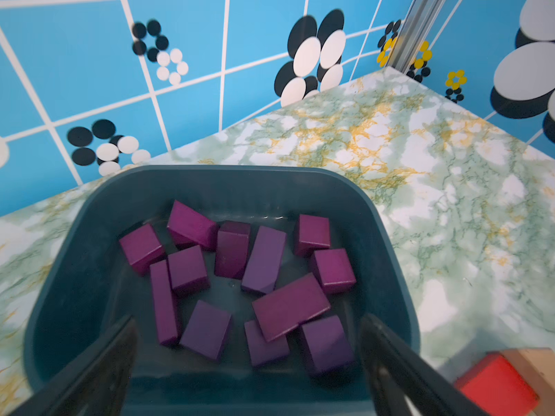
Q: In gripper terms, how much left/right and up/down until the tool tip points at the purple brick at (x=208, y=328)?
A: 2.6 centimeters to the left / 7.3 centimeters down
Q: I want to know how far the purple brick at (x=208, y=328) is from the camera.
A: 17.3 centimeters
